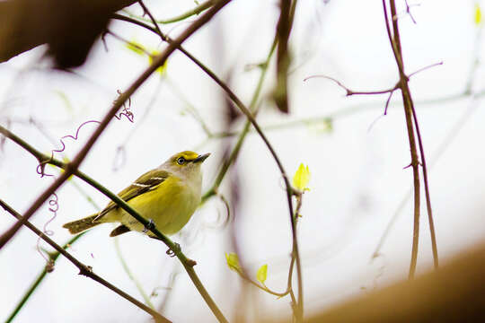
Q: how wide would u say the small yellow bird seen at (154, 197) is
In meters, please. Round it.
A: 0.05
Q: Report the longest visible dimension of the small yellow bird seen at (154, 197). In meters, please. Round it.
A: 0.11
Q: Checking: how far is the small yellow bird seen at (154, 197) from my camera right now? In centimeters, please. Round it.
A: 59
